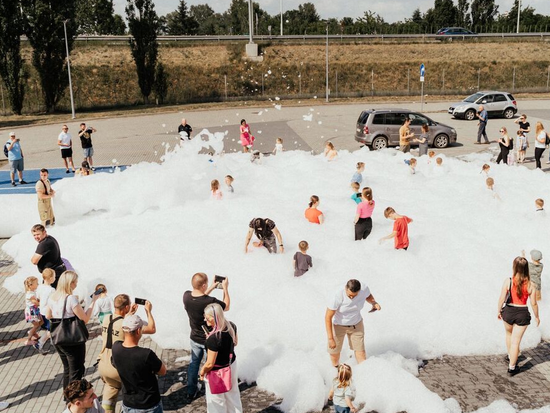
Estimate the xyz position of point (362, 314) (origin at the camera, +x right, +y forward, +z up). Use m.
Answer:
(1.42, 8.50, -1.75)

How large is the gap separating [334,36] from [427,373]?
55.1 metres

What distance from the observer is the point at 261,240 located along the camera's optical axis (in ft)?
33.6

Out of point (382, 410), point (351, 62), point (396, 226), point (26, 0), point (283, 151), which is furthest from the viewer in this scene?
point (351, 62)

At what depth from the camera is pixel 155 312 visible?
28.8 ft

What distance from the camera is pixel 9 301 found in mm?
10151

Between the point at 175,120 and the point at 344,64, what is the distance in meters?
24.2

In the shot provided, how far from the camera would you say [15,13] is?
134 feet

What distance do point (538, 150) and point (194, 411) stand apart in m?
16.1

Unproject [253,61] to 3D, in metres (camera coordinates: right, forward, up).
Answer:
(-2.21, 54.66, 14.88)

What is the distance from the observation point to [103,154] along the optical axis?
2476 centimetres

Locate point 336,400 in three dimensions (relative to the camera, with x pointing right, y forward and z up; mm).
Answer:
(702, 6000, -2219)

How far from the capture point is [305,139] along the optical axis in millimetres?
26962

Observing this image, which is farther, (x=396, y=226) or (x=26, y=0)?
(x=26, y=0)

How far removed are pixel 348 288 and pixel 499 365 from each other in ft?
9.10

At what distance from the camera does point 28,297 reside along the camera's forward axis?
28.0ft

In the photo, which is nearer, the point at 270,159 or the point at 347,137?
the point at 270,159

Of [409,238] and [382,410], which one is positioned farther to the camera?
[409,238]

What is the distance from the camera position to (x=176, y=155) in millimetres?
15808

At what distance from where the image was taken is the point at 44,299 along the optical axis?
743cm

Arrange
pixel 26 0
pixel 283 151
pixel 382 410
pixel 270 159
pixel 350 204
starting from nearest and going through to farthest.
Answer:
pixel 382 410, pixel 350 204, pixel 270 159, pixel 283 151, pixel 26 0

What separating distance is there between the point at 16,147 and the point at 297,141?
12.7 m

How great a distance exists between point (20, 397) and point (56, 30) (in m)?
41.9
